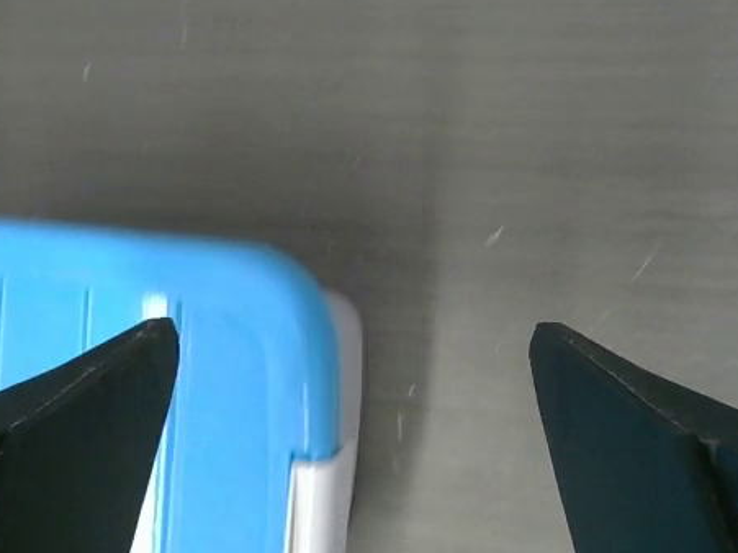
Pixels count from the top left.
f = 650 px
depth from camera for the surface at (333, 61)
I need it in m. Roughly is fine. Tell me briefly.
Around 0.43 meters.
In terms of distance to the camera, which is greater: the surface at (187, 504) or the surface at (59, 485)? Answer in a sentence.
The surface at (187, 504) is more distant.
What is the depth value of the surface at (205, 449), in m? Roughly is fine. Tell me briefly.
Estimated at 0.25 meters.
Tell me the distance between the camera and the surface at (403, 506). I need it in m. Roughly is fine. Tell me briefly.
0.42 meters or so.
